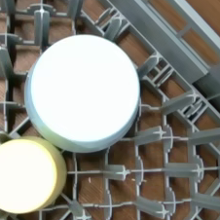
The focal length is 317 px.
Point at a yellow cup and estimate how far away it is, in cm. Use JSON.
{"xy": [23, 175], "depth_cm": 24.4}
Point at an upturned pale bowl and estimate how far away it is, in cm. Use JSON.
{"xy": [83, 91], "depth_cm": 28.5}
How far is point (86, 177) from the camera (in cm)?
36.7
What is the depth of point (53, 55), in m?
0.285
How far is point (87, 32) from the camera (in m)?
0.393
